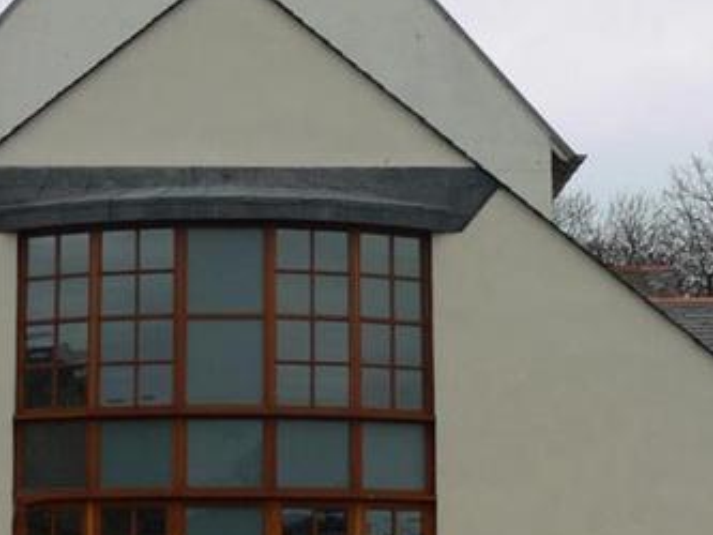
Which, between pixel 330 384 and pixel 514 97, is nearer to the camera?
pixel 330 384

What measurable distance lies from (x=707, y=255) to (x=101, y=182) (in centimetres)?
3795

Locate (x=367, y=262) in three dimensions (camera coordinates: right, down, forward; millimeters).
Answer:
(94, -48, 18071)

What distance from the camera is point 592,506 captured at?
59.1 feet

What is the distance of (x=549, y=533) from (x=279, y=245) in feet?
11.3

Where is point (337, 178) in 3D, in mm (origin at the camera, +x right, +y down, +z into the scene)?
(-175, -809, 18514)

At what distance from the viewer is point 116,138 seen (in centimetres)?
1858

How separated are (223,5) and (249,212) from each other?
2.25 metres

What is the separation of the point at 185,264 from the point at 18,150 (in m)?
2.07

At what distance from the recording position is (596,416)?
18142 mm

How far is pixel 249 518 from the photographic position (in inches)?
685

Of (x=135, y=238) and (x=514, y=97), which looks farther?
(x=514, y=97)

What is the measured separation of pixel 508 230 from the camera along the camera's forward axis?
60.2 feet

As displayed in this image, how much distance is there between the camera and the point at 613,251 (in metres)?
60.2

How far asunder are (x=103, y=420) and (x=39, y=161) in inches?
102

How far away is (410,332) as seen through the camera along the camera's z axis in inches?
717

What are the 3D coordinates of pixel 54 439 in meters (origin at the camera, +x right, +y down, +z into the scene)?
(-2.63, 1.51, 17.65)

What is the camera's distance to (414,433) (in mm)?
18070

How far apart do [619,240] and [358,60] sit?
41098mm

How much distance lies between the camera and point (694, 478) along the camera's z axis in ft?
59.3
